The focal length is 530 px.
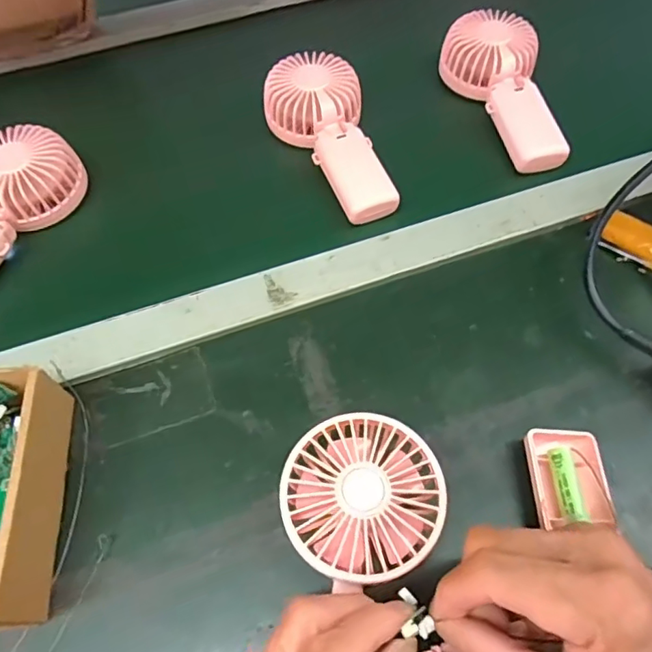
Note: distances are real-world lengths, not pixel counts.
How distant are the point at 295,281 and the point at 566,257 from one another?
21.1 cm

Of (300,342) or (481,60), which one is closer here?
(300,342)

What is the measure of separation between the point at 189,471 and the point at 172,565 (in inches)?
2.13

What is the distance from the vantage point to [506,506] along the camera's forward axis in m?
0.323

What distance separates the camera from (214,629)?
0.956 ft

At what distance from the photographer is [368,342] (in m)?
0.373

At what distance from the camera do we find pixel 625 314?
1.312 ft

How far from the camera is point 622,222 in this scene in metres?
0.409

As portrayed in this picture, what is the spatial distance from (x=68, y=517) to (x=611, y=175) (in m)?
0.464

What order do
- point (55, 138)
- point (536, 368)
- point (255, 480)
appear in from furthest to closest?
point (55, 138), point (536, 368), point (255, 480)

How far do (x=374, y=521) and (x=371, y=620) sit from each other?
60 millimetres

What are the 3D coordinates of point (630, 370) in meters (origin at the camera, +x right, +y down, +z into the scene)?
(0.205, 0.030, 0.357)

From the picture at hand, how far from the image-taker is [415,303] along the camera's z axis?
15.23 inches

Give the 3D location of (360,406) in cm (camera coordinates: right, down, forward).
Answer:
(2.3, 5.4, 35.3)

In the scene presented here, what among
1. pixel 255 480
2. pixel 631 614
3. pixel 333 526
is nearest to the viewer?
pixel 631 614

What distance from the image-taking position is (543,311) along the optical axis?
38.8 centimetres

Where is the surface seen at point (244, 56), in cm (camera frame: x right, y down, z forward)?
(-9.7, -32.1, 63.1)

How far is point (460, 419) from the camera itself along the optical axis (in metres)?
0.351

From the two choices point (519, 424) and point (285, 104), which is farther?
point (285, 104)

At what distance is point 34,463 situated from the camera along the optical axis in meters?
0.299

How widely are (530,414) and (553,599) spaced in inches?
6.64

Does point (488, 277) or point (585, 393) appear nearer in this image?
point (585, 393)

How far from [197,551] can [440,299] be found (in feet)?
0.771
